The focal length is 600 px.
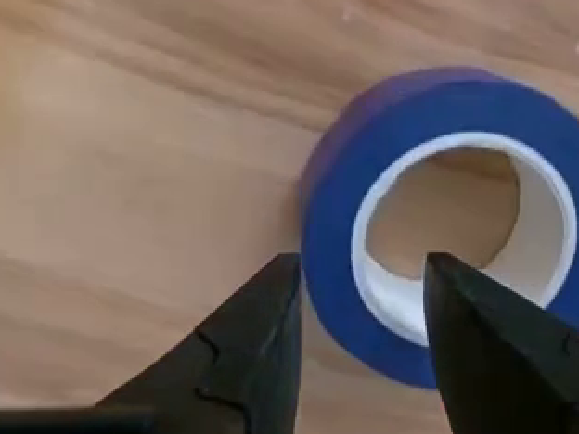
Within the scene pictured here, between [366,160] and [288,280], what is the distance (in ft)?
0.12

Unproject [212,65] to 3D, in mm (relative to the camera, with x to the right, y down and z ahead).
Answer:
(-17, -33, 129)

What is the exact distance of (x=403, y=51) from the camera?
127mm

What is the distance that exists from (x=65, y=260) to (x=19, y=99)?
0.04 m

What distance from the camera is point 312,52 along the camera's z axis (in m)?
0.13

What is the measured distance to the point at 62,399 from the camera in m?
0.16

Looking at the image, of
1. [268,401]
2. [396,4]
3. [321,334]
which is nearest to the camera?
[268,401]

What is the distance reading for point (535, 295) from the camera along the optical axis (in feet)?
0.43

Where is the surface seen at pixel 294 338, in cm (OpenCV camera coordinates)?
(0.1, 1.8, 9.2)

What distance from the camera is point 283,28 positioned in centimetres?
12.6

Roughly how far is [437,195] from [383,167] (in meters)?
0.02

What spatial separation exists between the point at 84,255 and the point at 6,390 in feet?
0.15

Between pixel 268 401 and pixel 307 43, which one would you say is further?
pixel 307 43

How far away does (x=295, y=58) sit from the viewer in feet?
0.42

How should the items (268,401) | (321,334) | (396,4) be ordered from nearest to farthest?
(268,401), (396,4), (321,334)

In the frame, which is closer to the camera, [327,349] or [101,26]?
[101,26]

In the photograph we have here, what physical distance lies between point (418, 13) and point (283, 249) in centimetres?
6.2

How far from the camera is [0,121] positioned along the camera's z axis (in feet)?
0.44

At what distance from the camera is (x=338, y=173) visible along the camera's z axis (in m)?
0.12

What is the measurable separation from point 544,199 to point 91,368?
118 millimetres

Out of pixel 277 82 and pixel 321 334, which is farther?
pixel 321 334

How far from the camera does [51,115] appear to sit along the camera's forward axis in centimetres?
13.4

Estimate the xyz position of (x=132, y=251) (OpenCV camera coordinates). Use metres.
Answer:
(-0.037, 0.008, 0.146)
